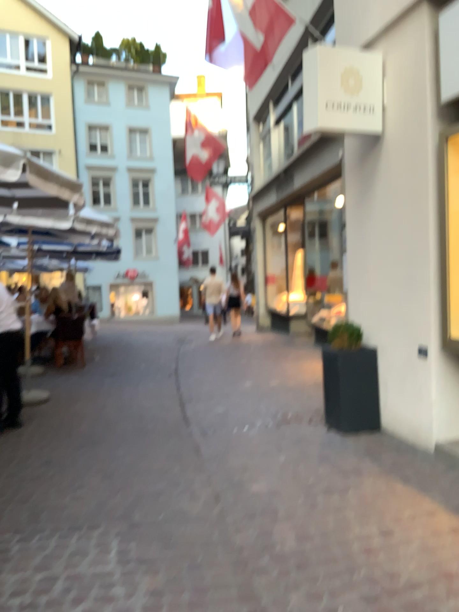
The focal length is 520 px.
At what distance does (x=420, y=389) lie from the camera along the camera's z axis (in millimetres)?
3725

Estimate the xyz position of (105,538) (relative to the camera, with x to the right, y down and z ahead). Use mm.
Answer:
(-641, 1240, 2680)

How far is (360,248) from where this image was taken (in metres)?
4.54

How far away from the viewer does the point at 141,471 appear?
3.59 meters

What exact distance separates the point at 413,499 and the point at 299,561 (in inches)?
35.6

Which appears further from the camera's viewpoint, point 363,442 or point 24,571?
point 363,442

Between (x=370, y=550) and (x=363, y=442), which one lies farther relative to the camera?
(x=363, y=442)

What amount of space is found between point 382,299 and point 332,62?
1868 mm

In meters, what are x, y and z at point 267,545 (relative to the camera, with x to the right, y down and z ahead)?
(0.20, 1.24, 2.59)

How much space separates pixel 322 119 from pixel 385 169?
25.6 inches

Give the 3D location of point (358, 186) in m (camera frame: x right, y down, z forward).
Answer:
(1.14, -0.99, 4.52)

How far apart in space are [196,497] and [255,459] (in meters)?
0.73

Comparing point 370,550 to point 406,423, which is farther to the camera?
point 406,423

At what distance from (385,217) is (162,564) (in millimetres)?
2974

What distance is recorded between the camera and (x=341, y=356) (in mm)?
4312

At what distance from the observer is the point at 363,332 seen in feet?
15.3

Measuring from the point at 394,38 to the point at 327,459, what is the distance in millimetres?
3167

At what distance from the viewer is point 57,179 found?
3.03 meters

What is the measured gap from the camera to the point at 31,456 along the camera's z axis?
3.91 metres

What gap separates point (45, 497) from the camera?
10.5 feet

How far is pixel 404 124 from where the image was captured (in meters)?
3.75
